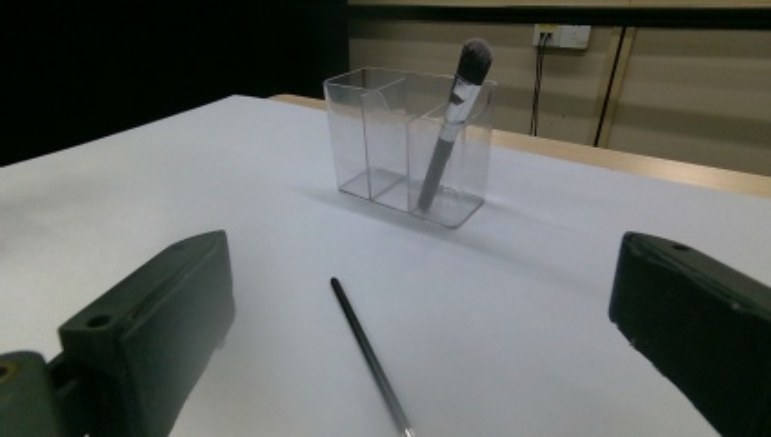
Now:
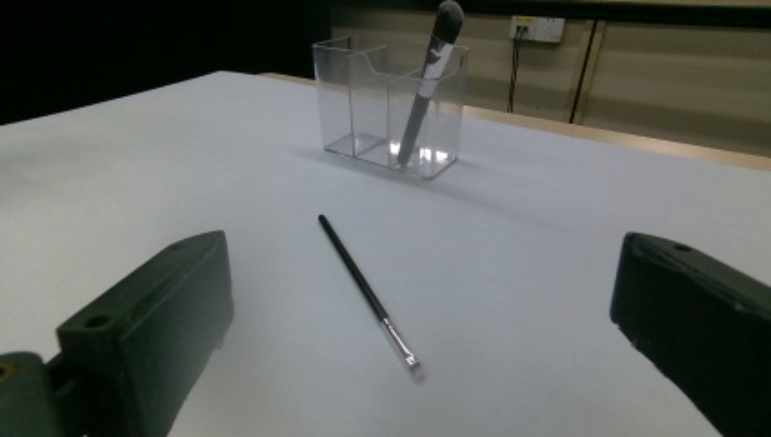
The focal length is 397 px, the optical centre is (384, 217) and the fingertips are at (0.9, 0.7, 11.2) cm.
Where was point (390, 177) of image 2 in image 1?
[409, 225]
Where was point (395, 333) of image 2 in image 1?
out of view
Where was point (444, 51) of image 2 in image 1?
[470, 93]
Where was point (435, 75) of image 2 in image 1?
[459, 118]
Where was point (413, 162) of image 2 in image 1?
[436, 208]
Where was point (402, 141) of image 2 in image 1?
[423, 186]
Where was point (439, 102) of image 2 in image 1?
[463, 142]
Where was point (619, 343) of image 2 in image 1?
out of view
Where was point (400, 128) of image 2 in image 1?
[421, 168]
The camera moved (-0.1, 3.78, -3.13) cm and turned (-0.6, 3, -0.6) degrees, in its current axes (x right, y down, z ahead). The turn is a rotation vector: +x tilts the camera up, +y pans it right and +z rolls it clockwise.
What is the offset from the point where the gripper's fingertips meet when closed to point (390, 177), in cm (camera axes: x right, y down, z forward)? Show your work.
Same point in image 1: (409, 225)
Lens distortion: small
Without the rotation = (409, 225) rotated by (0.6, -3, 0.6) degrees = (388, 221)
Parallax in y = 221 - 177 = 44 px
Pixels from centre = 221 - 217 = 4 px
Depth = (focal length × move down - pixels from centre × move ahead) / parallax = (397 × 3.78 - 4 × (-3.13)) / 44 = (1500.66 - (-12.52)) / 44 = 1513.18 / 44 = 34.4 cm
Right of the camera = (x - centre x) × depth / focal length = (390 - 384) × 34.4 / 397 = 0.5 cm
Down from the camera = (y - centre y) × depth / focal length = (177 - 217) × 34.4 / 397 = -3.5 cm
Offset = (right, down, depth) - fingertips = (0.5, -3.5, 34.4) - (0.9, 0.7, 11.2) = (-0.4, -4.2, 23.2) cm
Between the fingers? no
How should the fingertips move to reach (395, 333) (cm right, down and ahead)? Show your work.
Same point in image 1: out of view, so can't triangulate
Estimated depth ≈ 20.1 cm
Right of the camera = (x - centre x) × depth / focal length = (395 - 384) × 20.1 / 397 = 0.6 cm
Down from the camera = (y - centre y) × depth / focal length = (333 - 217) × 20.1 / 397 = 5.9 cm
Offset = (right, down, depth) - fingertips = (0.6, 5.9, 20.1) - (0.9, 0.7, 11.2) = (-0.3, 5.2, 8.9) cm
Between the fingers? no
